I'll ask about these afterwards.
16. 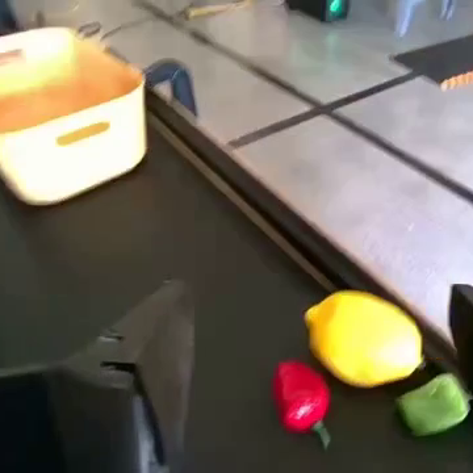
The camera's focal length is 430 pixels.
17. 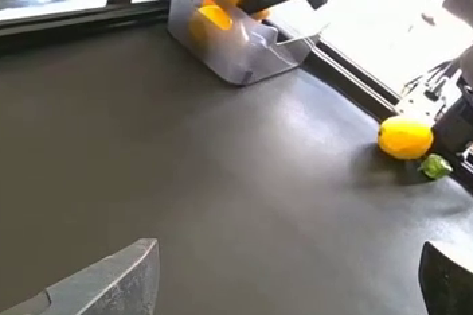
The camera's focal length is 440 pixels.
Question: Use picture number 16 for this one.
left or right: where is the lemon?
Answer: Right.

